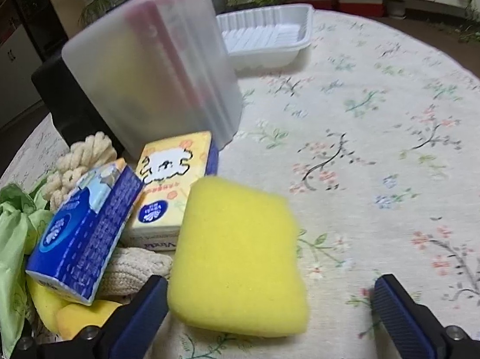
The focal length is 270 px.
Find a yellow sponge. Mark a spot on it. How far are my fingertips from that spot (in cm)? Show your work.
Where the fingertips would meet: at (273, 277), depth ~ 12.9 cm
Yellow sponge: at (240, 262), depth ~ 10.3 cm
Ahead = object depth - fingertip depth = 10.3 - 12.9 = -2.6 cm
Right of the fingertips ~ -1.3 cm
Down from the fingertips ~ -1.3 cm
Total distance = sqrt(ahead**2 + right**2 + down**2) = sqrt((-2.6)**2 + (-1.3)**2 + (-1.3)**2) = 3.2 cm
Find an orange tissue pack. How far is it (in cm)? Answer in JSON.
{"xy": [170, 184], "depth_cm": 14.6}
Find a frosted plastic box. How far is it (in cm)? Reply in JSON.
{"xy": [157, 76], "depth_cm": 14.0}
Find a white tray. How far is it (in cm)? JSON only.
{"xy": [266, 33], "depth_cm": 33.5}
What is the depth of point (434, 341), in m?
0.061
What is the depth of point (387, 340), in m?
0.104
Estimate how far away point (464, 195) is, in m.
0.138
